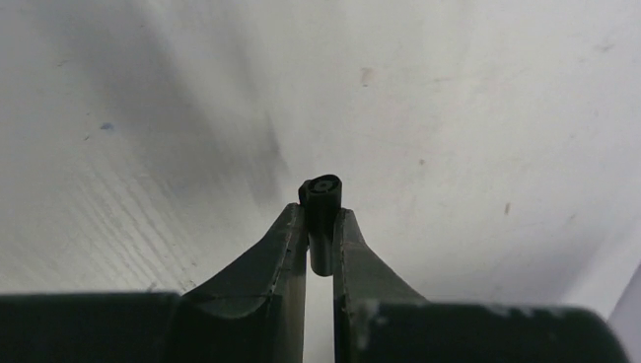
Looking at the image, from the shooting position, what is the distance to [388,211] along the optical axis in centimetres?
23.8

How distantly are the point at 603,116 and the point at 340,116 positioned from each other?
0.238m

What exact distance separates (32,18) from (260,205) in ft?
0.347

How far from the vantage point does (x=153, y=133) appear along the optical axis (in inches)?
5.71

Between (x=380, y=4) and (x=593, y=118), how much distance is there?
0.226 metres

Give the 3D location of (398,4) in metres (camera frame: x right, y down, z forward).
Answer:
(0.031, -0.069, 0.162)

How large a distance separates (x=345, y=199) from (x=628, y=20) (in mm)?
211

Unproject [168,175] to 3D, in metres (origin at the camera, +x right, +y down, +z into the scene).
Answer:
(-0.055, -0.002, 0.157)

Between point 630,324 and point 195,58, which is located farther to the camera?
point 630,324

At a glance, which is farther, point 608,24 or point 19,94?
point 608,24

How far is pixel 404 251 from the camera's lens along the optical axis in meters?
0.273

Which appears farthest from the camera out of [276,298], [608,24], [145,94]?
[608,24]

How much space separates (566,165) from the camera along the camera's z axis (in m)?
0.321

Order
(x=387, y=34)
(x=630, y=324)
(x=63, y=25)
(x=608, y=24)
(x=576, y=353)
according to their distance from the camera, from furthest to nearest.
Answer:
(x=630, y=324) > (x=608, y=24) > (x=387, y=34) > (x=63, y=25) > (x=576, y=353)

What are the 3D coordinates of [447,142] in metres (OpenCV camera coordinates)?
(0.069, -0.021, 0.229)

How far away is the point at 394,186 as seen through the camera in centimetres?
22.8

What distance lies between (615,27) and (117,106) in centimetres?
27.6

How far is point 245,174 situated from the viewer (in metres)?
0.174

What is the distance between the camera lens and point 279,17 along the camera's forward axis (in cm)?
14.3

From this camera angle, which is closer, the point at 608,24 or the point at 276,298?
the point at 276,298

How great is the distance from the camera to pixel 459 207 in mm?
276

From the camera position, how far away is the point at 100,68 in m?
0.125

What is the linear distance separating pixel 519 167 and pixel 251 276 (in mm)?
250
